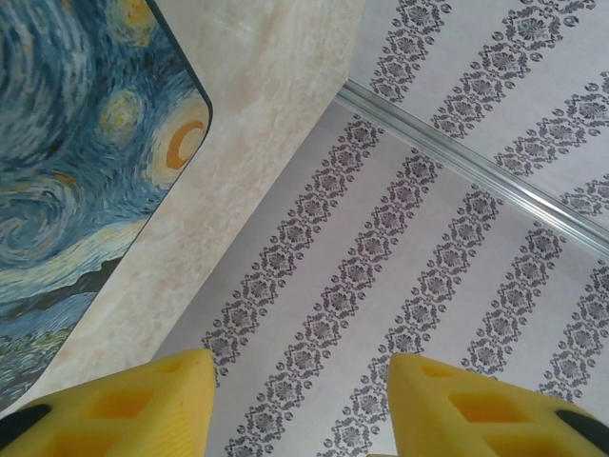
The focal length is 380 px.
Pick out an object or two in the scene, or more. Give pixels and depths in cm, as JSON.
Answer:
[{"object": "patterned wall", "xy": [409, 248], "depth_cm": 69.9}]

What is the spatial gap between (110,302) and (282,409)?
1.331 ft

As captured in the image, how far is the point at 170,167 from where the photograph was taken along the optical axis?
132mm

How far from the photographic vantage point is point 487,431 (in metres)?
0.059

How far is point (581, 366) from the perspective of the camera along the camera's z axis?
65.7 cm

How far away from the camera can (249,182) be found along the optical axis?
19.85 inches

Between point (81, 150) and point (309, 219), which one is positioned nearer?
point (81, 150)

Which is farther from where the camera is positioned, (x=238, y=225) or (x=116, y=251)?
(x=238, y=225)

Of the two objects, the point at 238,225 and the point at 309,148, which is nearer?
the point at 238,225

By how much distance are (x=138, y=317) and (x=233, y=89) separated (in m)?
0.268

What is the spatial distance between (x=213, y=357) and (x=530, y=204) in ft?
2.130

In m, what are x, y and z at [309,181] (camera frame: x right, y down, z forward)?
(0.022, -0.096, 0.720)

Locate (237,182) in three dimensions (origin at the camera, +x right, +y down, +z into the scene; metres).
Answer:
(-0.074, -0.060, 0.458)

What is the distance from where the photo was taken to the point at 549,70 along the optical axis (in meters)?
0.490

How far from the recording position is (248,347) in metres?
0.648

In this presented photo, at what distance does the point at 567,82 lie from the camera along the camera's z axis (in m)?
0.490

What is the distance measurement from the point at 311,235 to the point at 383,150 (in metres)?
0.224

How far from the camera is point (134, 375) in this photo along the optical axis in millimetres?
75
